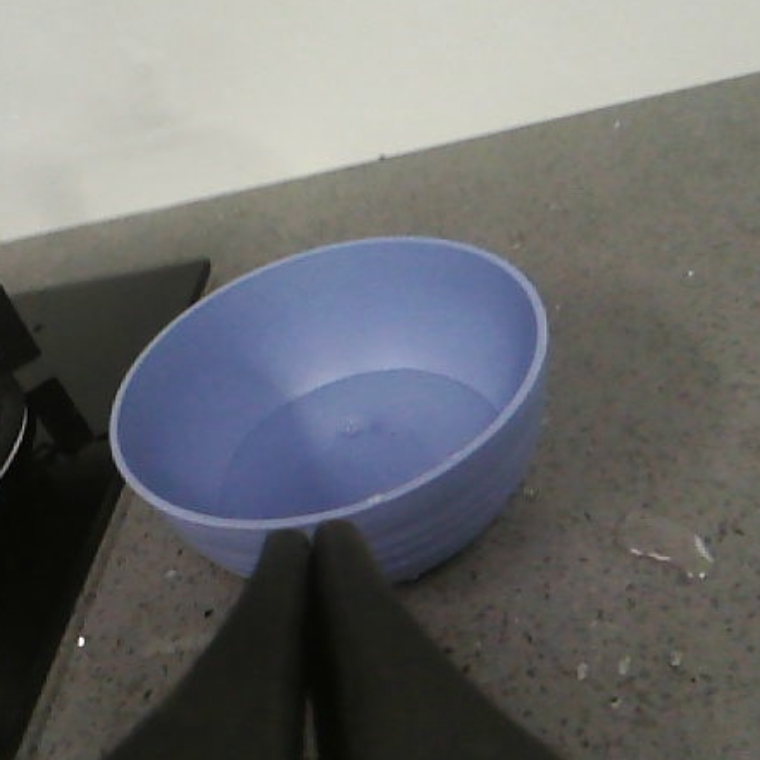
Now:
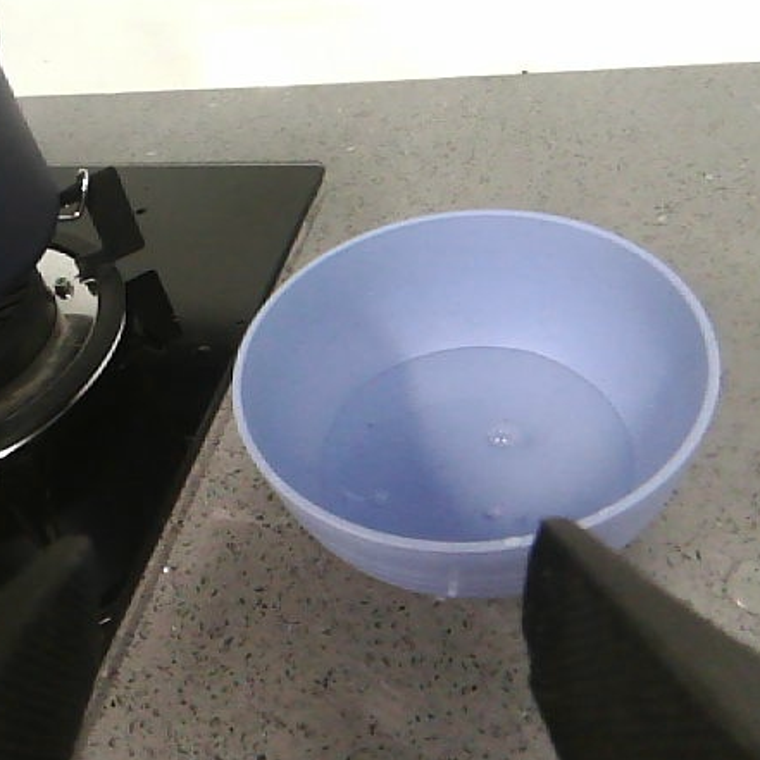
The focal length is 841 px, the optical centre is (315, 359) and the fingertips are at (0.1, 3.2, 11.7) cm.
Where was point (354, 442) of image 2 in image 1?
[252, 480]
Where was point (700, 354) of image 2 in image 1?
[529, 313]
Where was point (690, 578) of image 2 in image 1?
[583, 537]
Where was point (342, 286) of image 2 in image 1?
[215, 335]
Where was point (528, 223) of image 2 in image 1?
[373, 248]
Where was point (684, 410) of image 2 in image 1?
[524, 362]
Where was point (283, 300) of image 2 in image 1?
[156, 353]
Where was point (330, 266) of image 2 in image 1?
[199, 317]
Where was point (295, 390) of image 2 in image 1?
[184, 438]
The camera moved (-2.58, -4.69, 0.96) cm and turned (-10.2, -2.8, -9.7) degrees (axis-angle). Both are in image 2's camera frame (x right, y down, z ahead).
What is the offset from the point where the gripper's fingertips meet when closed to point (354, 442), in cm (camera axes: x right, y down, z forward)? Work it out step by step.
Same point in image 1: (252, 480)
Lens distortion: small
Corrected for the turn = (252, 480) rotated by (10.2, 2.8, 9.7) degrees = (287, 321)
Shift in y = 321 - 442 = -121 px
Pixels from centre = 321 - 359 = -38 px
Depth = (focal length · move down - pixels from centre · move ahead) / shift = (841 · (-4.69) - (-38) · 0.96) / (-121) = (-3944.29 - (-36.48)) / (-121) = -3907.81 / (-121) = 32.3 cm
Right of the camera = (x - centre x) · depth / focal length = (354 - 315) · 32.3 / 841 = 1.5 cm
Down from the camera = (y - centre y) · depth / focal length = (442 - 359) · 32.3 / 841 = 3.2 cm
From the fingertips = (right, down, depth) - fingertips = (1.5, 3.2, 32.3) - (0.1, 3.2, 11.7) = (1.4, 0.0, 20.6) cm
If I closed now, would that point be between the fingertips? no
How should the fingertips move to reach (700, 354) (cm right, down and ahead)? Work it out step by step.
Same point in image 1: (529, 313)
Lens distortion: small
Corrected for the turn = (529, 313) rotated by (10.2, 2.8, 9.7) degrees = (596, 201)
Shift in y = 201 - 354 = -153 px
Pixels from centre = 201 - 359 = -158 px
Depth = (focal length · move down - pixels from centre · move ahead) / shift = (841 · (-4.69) - (-158) · 0.96) / (-153) = (-3944.29 - (-151.68)) / (-153) = -3792.61 / (-153) = 24.8 cm
Right of the camera = (x - centre x) · depth / focal length = (700 - 315) · 24.8 / 841 = 11.4 cm
Down from the camera = (y - centre y) · depth / focal length = (354 - 359) · 24.8 / 841 = -0.1 cm
From the fingertips = (right, down, depth) - fingertips = (11.4, -0.1, 24.8) - (0.1, 3.2, 11.7) = (11.3, -3.3, 13.1) cm
If I closed now, would that point be between the fingertips? no
